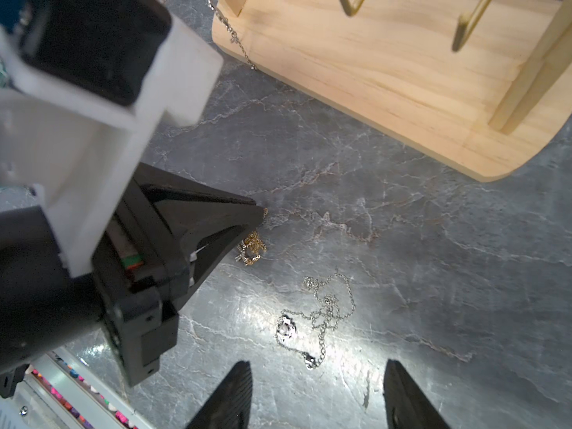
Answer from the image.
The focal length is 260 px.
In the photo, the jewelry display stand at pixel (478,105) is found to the right of the gripper.
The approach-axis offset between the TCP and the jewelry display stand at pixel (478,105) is 93 mm.
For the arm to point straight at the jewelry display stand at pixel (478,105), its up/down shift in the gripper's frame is 80 mm up.
